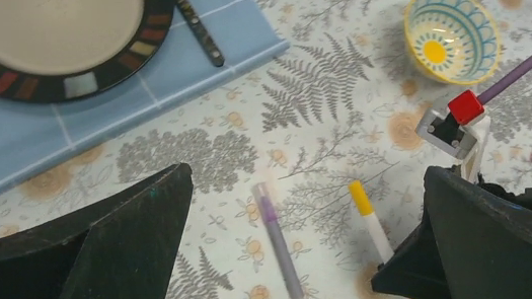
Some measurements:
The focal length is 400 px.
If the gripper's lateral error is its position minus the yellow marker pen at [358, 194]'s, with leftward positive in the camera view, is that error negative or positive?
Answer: positive
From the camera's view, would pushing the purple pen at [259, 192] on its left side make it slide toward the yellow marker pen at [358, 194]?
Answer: yes
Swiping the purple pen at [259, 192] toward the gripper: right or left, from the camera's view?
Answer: right
